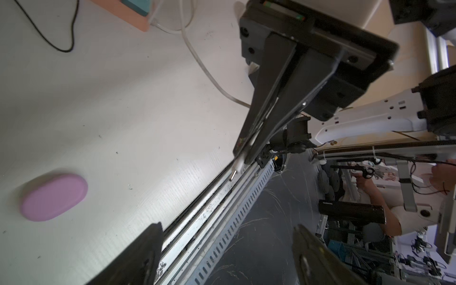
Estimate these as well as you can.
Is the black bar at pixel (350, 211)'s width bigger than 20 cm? Nope
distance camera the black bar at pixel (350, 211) About 0.661 m
